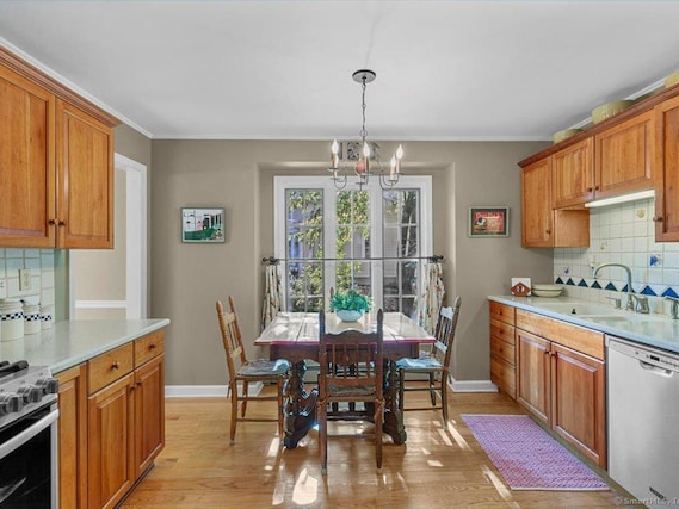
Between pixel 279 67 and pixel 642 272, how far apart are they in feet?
9.40

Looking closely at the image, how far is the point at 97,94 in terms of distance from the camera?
291 centimetres

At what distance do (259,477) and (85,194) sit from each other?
1939 mm

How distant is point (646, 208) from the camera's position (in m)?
2.86

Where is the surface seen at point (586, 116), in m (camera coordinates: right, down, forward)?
(2.04, -1.14, 3.36)

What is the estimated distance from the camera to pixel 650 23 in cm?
201

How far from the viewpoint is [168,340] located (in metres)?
3.86

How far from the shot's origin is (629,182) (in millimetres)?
2587

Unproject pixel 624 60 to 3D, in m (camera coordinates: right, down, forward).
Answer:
(1.68, -1.15, 2.40)

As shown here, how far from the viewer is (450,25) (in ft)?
6.64

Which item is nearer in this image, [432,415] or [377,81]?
[377,81]

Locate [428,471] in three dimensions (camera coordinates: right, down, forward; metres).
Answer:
(0.55, 1.34, 2.50)

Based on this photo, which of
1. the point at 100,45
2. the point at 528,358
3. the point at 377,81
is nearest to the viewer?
the point at 100,45

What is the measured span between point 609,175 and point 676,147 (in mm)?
643

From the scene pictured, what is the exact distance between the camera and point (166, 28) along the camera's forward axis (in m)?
2.04

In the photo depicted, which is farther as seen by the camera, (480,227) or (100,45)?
(480,227)

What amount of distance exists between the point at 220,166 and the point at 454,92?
2.23m

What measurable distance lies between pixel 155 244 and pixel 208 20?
2428 mm

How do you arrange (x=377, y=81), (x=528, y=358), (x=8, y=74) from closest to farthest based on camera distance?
(x=8, y=74)
(x=377, y=81)
(x=528, y=358)

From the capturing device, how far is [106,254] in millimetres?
4258

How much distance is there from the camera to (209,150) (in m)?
3.89

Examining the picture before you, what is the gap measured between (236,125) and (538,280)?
3196 mm
